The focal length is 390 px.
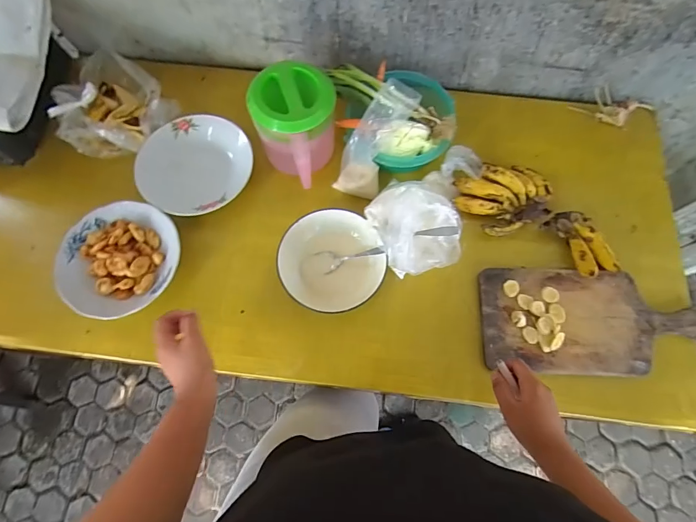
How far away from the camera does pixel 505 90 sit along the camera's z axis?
82.8 cm

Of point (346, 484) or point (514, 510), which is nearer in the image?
point (514, 510)

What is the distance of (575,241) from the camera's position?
683mm

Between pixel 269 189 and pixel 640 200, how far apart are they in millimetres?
667

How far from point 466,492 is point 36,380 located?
1.58 m

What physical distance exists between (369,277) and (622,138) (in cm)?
55.0

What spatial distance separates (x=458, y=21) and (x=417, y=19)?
72 millimetres

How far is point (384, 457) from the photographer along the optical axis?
35.5 cm

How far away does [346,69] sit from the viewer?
2.428 feet

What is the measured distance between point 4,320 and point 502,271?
0.90m

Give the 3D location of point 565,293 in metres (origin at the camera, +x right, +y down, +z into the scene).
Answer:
(0.362, 0.054, 0.659)

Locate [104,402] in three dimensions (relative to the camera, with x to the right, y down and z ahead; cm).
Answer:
(-83.2, 48.2, 134.7)

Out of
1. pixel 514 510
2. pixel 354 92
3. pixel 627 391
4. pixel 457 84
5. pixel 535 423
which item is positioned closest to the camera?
pixel 514 510

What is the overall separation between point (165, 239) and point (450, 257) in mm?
472

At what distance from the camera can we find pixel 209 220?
2.245 feet

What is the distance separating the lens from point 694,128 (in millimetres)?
898

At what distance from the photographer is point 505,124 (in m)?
0.78

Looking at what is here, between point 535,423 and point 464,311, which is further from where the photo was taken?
point 464,311

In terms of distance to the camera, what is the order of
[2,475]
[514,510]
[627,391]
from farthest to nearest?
[2,475], [627,391], [514,510]

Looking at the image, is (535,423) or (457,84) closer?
(535,423)

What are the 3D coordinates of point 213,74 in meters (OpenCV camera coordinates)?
(-0.281, -0.389, 0.824)

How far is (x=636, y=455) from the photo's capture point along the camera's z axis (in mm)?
1351

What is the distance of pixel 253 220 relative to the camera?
0.70 metres
